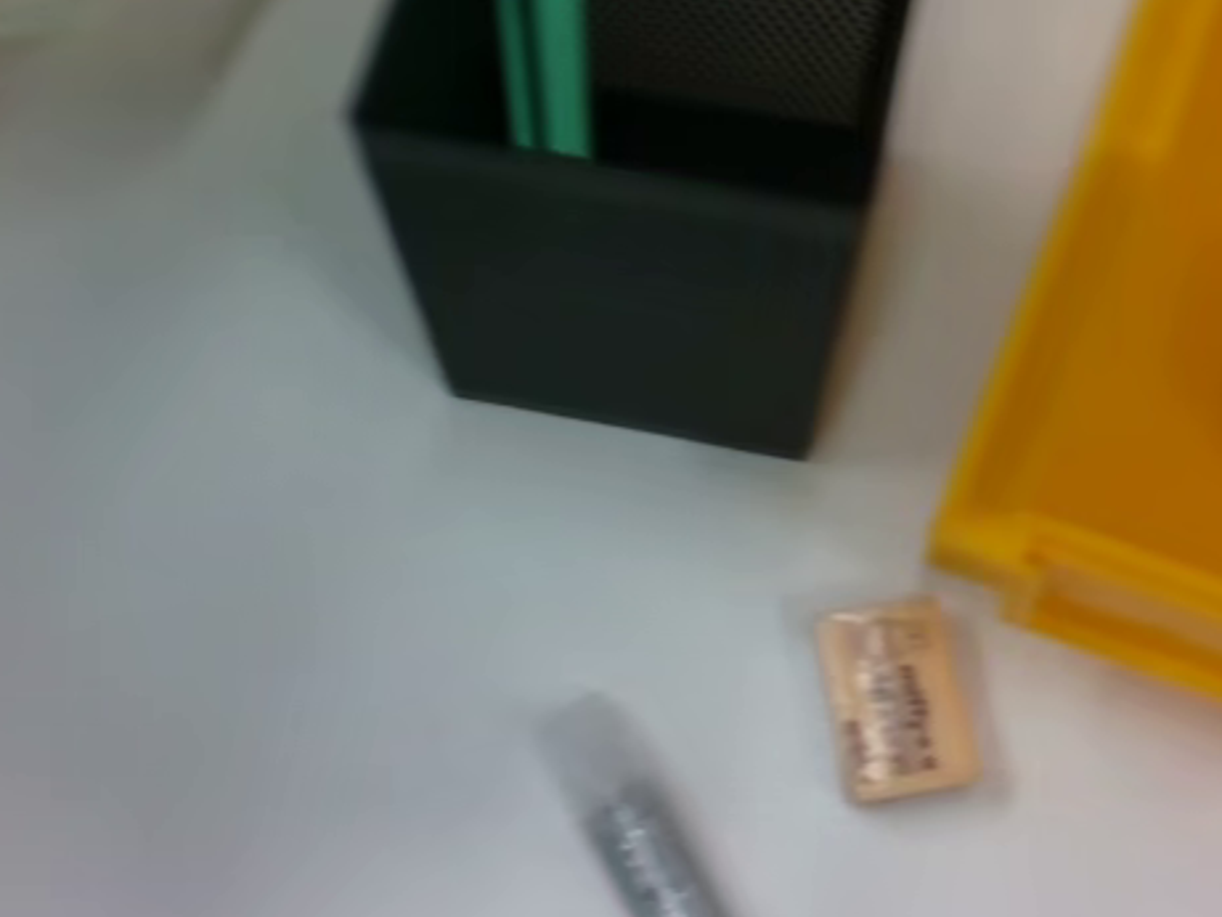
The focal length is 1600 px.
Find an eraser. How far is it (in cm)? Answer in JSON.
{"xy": [897, 695], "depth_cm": 27.3}
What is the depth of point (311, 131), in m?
0.337
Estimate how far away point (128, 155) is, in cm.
33.7
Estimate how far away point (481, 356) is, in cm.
28.7
